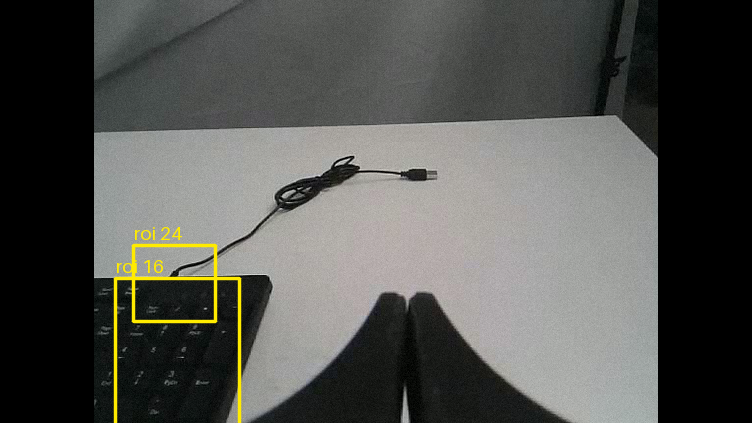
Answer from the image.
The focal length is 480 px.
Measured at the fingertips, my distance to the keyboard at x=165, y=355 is 22.7 cm.
